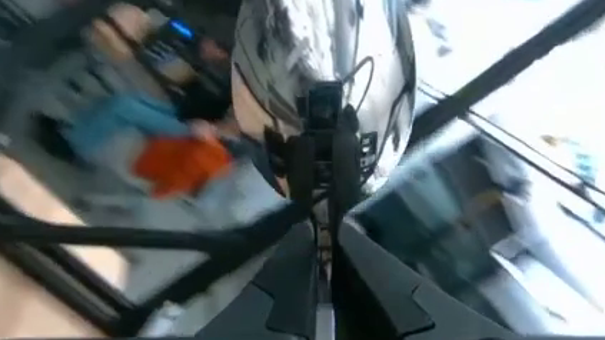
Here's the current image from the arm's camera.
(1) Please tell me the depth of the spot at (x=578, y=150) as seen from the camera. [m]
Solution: 3.902 m.
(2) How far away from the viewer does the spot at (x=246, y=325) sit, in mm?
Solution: I'd estimate 61 mm.
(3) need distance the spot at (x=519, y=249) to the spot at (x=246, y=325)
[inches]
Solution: Around 191.7 in, point to point.
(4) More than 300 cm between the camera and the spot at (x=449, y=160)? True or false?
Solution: True
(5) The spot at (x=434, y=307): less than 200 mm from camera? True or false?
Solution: True
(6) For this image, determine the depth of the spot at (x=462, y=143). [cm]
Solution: Maybe 469.1 cm.
